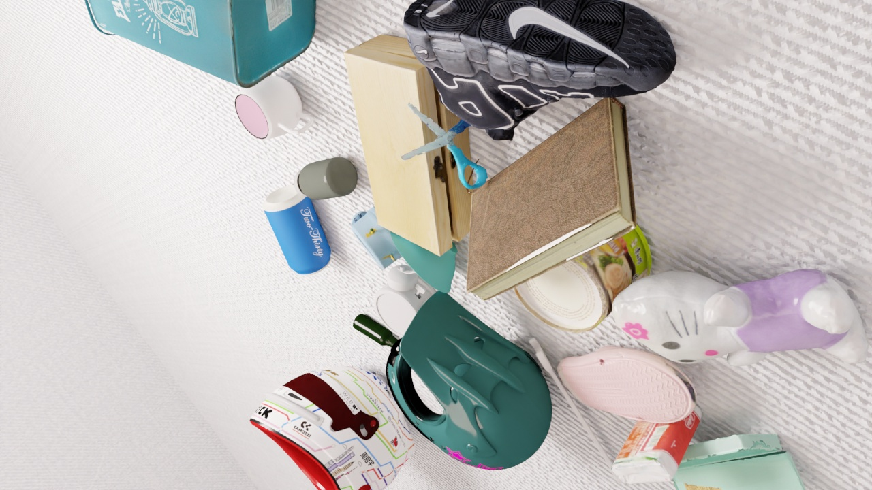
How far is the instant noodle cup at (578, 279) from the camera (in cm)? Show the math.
Edge pixels: (526, 308), (650, 249)
True span ≈ 15.4 cm
Span in the image = sqrt((650 - 526)^2 + (308 - 249)^2) = 137 px
Focal length ≈ 630 px
Depth = focal length * true span / span in the image = 630 * 15.4 / 137 = 70.8 cm
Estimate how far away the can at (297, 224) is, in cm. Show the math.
Edge pixels: (279, 188), (317, 271)
True span ≈ 15.8 cm
Span in the image = sqrt((317 - 279)^2 + (271 - 188)^2) = 91 px
Depth = focal length * true span / span in the image = 630 * 15.8 / 91 = 109.4 cm
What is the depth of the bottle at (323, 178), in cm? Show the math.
Edge pixels: (296, 183), (357, 174)
True span ≈ 9.4 cm
Span in the image = sqrt((357 - 296)^2 + (183 - 174)^2) = 62 px
Depth = focal length * true span / span in the image = 630 * 9.4 / 62 = 95.5 cm
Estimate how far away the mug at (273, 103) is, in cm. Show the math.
Edge pixels: (241, 123), (299, 94)
True span ≈ 9.5 cm
Span in the image = sqrt((299 - 241)^2 + (123 - 94)^2) = 65 px
Depth = focal length * true span / span in the image = 630 * 9.5 / 65 = 92.1 cm
